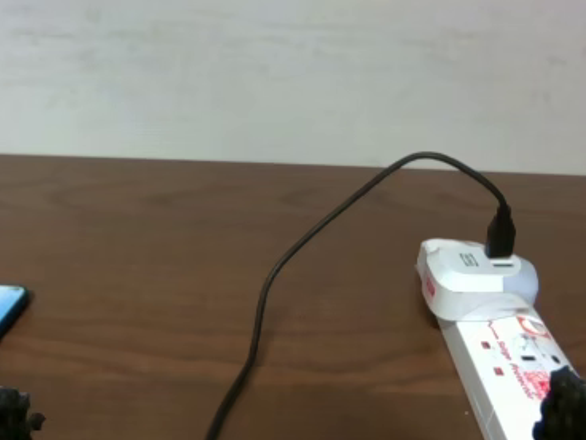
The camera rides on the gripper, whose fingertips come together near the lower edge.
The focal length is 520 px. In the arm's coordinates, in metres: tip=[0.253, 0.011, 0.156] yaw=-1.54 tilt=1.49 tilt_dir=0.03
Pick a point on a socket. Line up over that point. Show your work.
Socket: at (500, 375)
Going straight down, the gripper lands: below the image
Offset right in the image: about 0.134 m
Offset up in the image: about 0.156 m
Image right, in the arm's axes = (cos(yaw), sin(yaw)) = (cos(-1.54), sin(-1.54)) = (0.031, -1.000)
Image up, in the arm's axes = (-sin(yaw), cos(yaw)) = (1.000, 0.031)
Move = offset right * image right + offset up * image up = 0.134 * (0.031, -1.000) + 0.156 * (1.000, 0.031) = (0.160, -0.129) m
Goal = tip + move = (0.253, 0.011) + (0.160, -0.129) = (0.413, -0.118) m
Distance to move = sqrt(0.160^2 + (-0.129)^2) = 0.206 m
Lined up already (within 0.02 m)? 0.206 >= 0.02, so no
